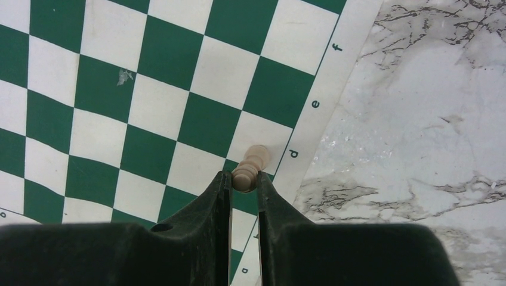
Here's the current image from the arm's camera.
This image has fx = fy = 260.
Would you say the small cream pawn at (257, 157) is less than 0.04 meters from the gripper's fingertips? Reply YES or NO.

YES

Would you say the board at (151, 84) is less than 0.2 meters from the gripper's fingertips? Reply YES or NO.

YES

